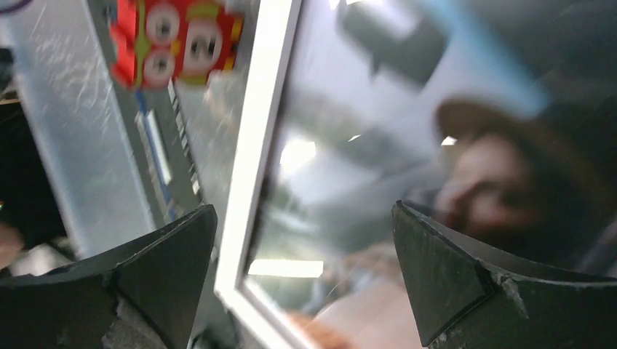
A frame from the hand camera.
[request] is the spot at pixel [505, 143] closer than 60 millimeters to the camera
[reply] no
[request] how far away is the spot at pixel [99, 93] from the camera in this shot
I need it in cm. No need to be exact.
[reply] around 36 centimeters
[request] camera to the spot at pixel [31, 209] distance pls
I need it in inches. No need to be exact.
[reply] around 30 inches
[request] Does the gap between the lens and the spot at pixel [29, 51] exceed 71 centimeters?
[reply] no
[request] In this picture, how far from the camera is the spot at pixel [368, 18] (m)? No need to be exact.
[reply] around 0.13 meters
